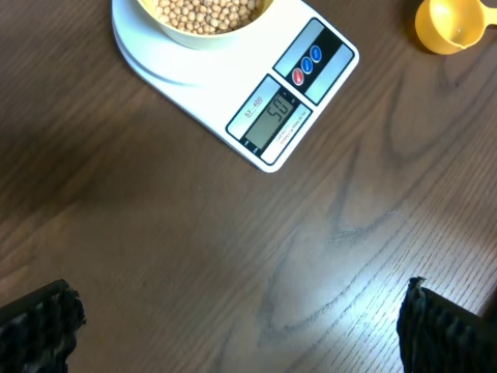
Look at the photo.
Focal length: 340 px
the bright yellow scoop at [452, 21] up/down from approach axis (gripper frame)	Up: 7 cm
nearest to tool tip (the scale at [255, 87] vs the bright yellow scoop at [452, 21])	The scale
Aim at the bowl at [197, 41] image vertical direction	Up
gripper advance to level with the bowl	21 cm
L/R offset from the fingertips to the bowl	Left: 4 cm
